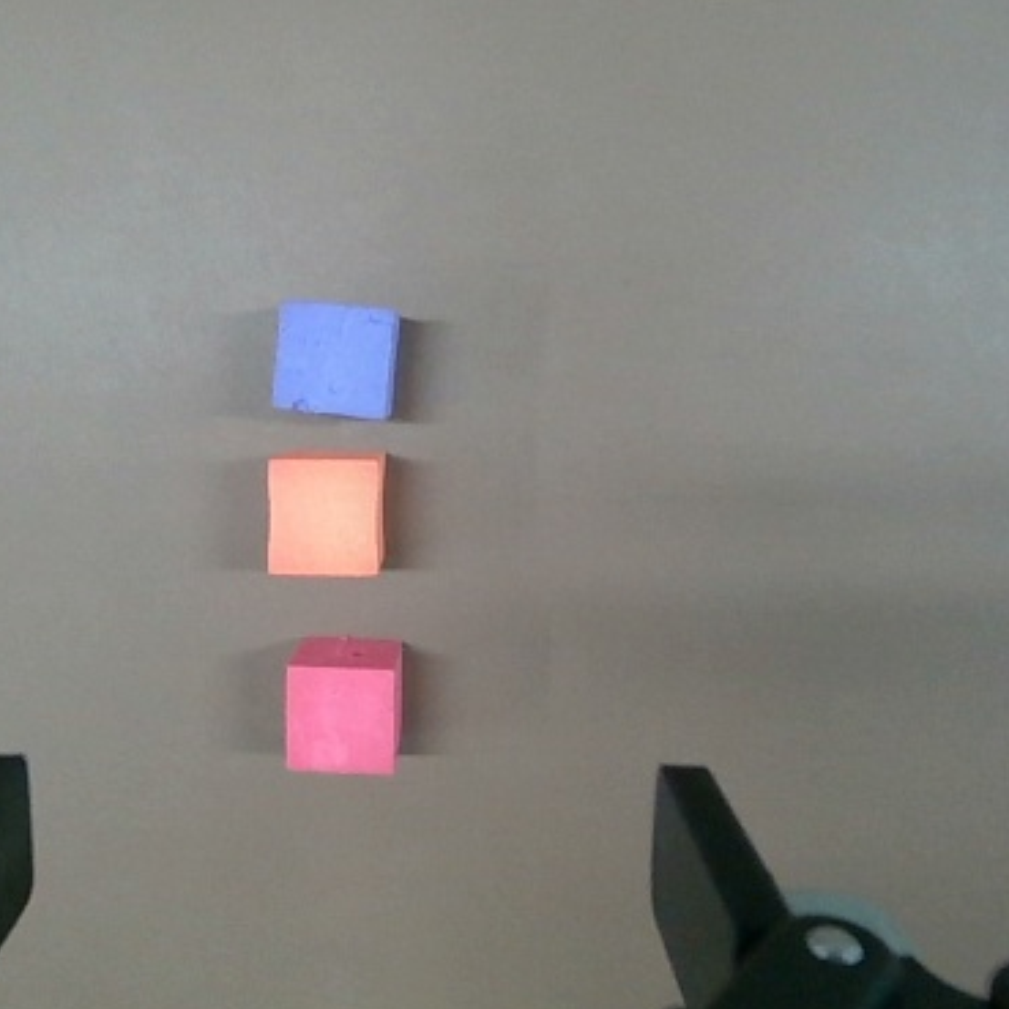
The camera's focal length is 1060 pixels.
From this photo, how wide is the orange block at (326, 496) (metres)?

About 0.059 metres.

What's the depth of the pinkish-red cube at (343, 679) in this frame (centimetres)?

57.6 centimetres from the camera.

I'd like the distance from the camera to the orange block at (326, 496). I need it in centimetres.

Estimated at 56.9 centimetres.

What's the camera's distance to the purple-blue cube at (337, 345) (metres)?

Looks like 0.567 metres.

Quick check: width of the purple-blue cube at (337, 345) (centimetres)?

Best guess: 6.3 centimetres.

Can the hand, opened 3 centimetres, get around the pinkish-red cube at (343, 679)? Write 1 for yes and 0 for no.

0

